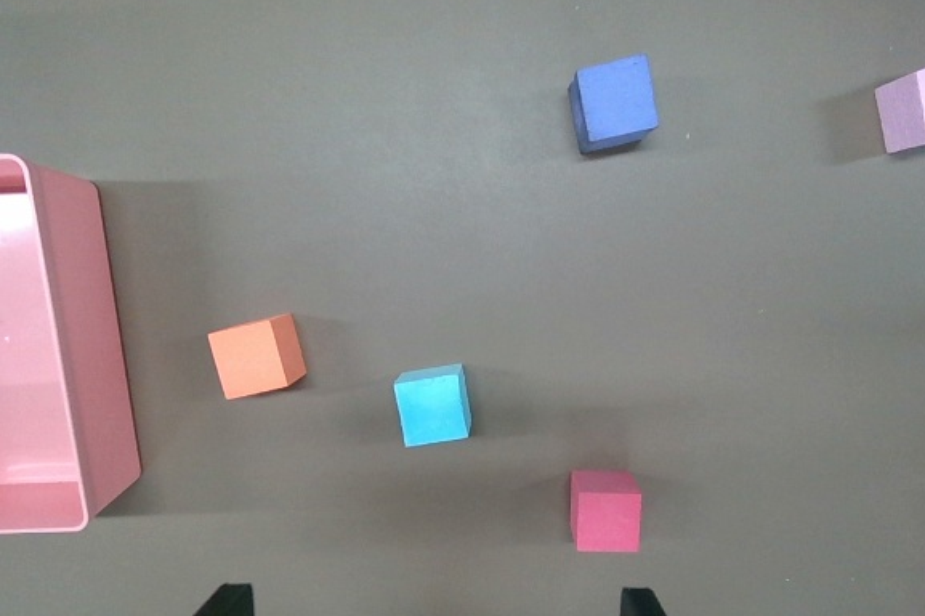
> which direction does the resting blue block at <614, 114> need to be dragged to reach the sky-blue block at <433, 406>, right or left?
left
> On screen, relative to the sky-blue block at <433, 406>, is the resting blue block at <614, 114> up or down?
up
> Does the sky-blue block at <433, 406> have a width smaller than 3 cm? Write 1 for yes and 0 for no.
0
